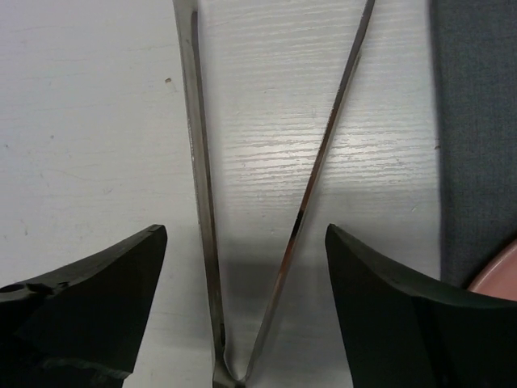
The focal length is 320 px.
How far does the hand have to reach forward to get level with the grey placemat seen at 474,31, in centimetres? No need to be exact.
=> About 8 centimetres along the axis.
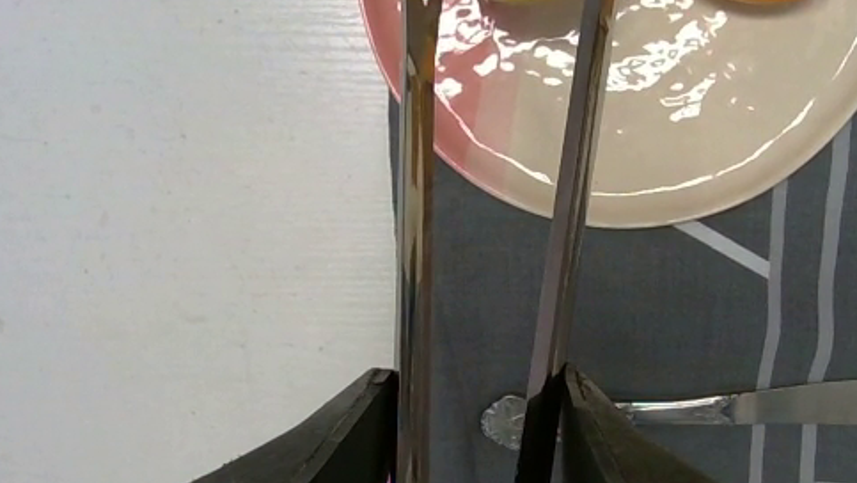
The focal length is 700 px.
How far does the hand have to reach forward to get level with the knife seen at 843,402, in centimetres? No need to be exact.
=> About 8 centimetres along the axis.
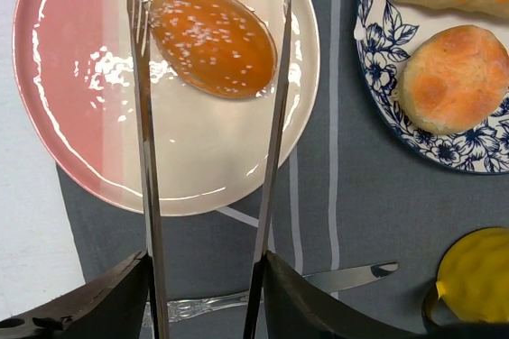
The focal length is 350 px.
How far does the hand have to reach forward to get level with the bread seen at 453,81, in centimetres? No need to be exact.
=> About 12 centimetres along the axis.
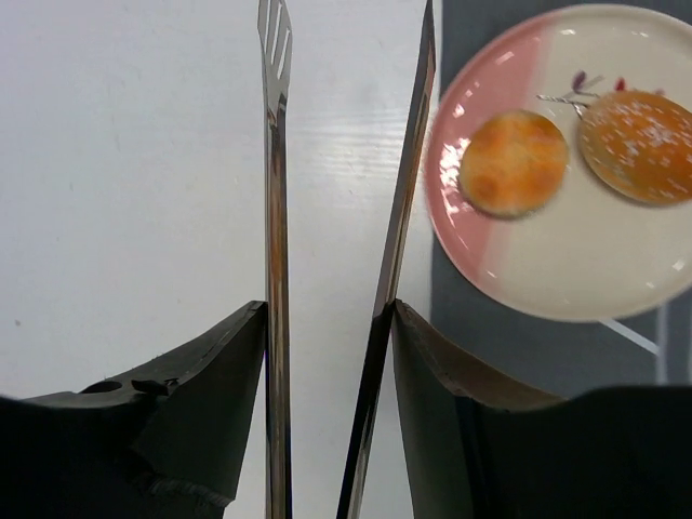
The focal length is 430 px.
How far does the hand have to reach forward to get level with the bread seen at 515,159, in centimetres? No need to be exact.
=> About 13 centimetres along the axis.
